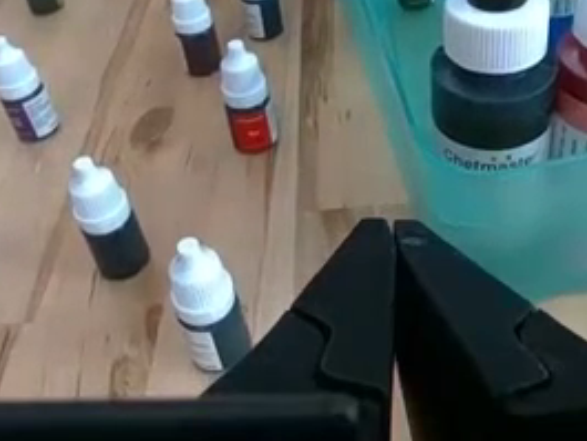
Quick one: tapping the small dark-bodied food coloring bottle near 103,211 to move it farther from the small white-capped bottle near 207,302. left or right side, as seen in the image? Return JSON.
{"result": "right"}
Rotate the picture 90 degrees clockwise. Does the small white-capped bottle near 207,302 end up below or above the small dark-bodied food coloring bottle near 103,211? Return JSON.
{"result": "below"}
